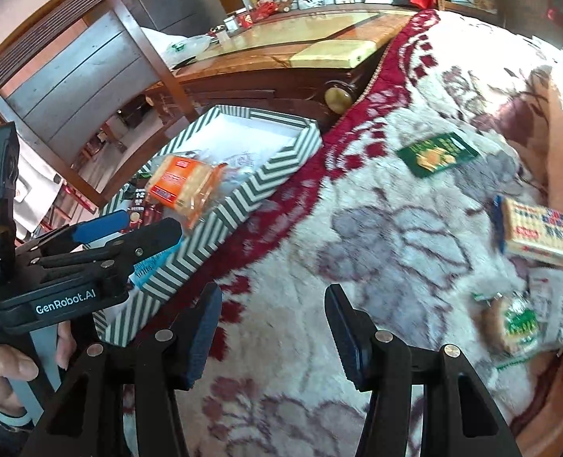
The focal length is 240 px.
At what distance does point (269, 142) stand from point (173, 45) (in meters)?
1.201

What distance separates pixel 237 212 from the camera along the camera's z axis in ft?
0.753

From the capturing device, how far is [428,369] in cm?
6.2

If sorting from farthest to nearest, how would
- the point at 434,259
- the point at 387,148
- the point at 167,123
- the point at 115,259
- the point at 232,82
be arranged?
the point at 232,82
the point at 167,123
the point at 387,148
the point at 434,259
the point at 115,259

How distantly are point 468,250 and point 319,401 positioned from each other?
173 millimetres

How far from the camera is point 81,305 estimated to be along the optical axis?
0.253 ft

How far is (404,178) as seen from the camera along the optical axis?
0.224 m

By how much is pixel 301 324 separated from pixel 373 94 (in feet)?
1.193

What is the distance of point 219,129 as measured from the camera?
377mm

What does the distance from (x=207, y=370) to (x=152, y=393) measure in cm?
15.7

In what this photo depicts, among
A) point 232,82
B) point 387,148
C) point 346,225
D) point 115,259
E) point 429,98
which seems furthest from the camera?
point 232,82

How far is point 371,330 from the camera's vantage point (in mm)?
79

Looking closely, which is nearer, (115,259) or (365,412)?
(115,259)

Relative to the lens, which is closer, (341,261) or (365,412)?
(365,412)

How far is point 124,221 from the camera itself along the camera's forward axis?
187mm

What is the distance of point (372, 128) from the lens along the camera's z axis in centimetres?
28.5

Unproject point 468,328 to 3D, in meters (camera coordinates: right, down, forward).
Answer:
(0.140, 0.073, 0.129)

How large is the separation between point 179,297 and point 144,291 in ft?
0.175

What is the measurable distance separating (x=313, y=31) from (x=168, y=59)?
787 mm

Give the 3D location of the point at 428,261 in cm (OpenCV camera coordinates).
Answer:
(12.1, 2.7, 17.2)

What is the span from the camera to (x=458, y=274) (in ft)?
0.520

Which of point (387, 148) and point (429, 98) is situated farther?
point (429, 98)

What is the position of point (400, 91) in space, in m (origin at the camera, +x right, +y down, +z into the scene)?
(0.200, -0.227, 0.322)
